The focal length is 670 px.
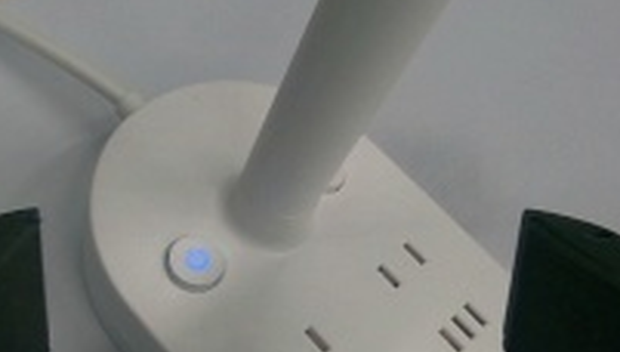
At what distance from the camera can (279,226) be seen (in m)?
0.18

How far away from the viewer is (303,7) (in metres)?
0.30

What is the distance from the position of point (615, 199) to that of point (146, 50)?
0.659ft

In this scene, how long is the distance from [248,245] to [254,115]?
47 mm

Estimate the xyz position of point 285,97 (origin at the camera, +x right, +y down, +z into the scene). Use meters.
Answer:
(-0.006, -0.017, 0.150)

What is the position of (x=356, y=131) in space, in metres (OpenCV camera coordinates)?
(0.010, -0.010, 0.153)

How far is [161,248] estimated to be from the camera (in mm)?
177

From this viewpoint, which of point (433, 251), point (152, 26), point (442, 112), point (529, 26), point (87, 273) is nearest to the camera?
point (87, 273)

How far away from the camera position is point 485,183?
0.28 m

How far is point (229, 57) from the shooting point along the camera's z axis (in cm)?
26.8

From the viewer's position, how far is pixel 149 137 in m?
0.20

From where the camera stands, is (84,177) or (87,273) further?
(84,177)

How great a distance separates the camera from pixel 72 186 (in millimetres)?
212

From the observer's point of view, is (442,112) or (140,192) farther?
(442,112)

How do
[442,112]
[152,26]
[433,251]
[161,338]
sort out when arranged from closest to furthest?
[161,338] < [433,251] < [152,26] < [442,112]

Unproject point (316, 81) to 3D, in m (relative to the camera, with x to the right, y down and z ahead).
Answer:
(0.001, -0.019, 0.141)

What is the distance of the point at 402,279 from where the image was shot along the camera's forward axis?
0.20 metres

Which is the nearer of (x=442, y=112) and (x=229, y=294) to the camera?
(x=229, y=294)

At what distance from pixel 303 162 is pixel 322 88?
0.02 meters

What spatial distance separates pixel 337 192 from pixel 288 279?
0.115 feet

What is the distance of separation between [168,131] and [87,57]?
0.07 metres

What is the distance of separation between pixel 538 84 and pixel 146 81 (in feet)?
0.59

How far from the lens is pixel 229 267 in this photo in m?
0.18
